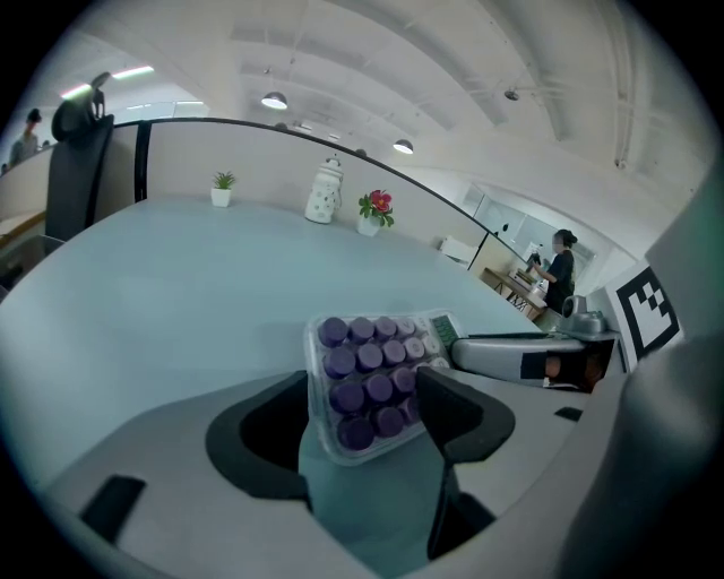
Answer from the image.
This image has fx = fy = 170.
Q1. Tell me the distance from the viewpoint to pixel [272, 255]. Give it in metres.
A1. 0.246 metres.

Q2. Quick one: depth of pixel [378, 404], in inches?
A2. 3.9 inches.

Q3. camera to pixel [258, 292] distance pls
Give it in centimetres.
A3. 17.3 centimetres.

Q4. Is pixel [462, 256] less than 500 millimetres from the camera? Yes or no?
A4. No.

